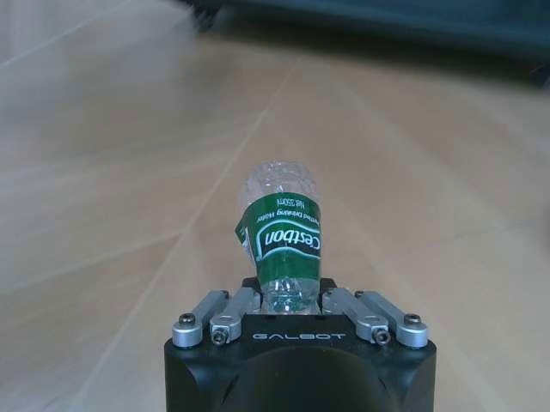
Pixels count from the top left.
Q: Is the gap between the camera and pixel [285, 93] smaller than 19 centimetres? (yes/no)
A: no
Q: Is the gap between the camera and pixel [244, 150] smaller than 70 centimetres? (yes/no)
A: yes
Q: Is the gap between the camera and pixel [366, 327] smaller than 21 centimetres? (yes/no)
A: yes
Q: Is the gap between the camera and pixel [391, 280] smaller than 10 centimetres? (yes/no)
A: no
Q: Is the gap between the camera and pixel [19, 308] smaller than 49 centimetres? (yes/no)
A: yes
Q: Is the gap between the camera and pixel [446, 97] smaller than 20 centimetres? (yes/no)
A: no
